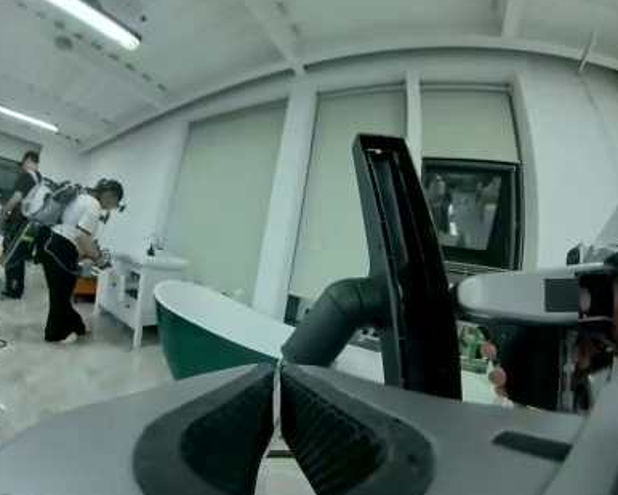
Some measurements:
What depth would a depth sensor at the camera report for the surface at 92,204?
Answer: I'd estimate 1.31 meters.
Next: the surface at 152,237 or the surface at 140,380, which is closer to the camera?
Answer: The surface at 140,380, it seems.
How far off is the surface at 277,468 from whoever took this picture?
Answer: Close to 0.89 meters.
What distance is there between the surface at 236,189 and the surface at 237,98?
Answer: About 1.02 meters apart.
